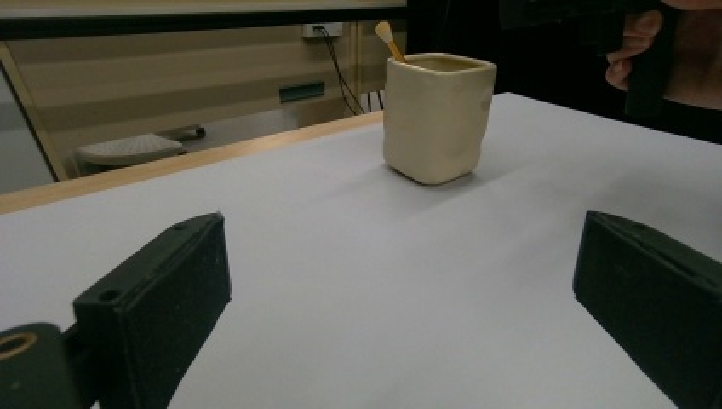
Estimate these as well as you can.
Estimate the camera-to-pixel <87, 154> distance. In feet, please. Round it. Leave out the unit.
5

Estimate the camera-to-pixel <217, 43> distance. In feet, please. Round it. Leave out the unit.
4

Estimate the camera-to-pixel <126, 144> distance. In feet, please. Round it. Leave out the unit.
6

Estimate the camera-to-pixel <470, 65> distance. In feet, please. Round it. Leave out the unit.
1

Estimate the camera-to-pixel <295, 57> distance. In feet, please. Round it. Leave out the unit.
5

